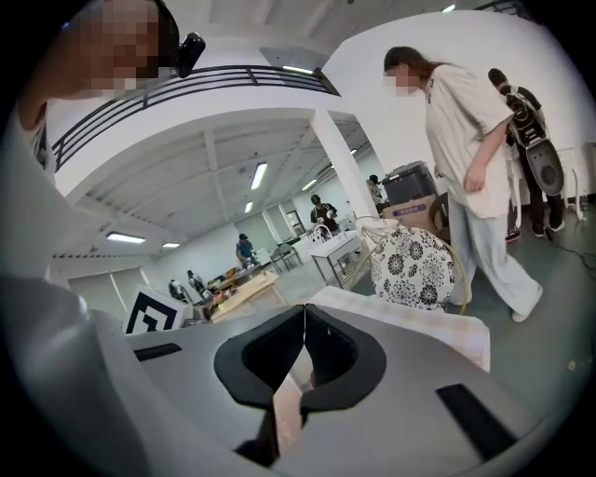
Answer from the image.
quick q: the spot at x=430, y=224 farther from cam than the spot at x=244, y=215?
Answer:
no
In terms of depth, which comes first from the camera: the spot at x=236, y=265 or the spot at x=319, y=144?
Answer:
spot at x=319, y=144
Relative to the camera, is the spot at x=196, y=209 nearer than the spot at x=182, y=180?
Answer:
no
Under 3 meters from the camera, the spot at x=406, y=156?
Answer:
yes
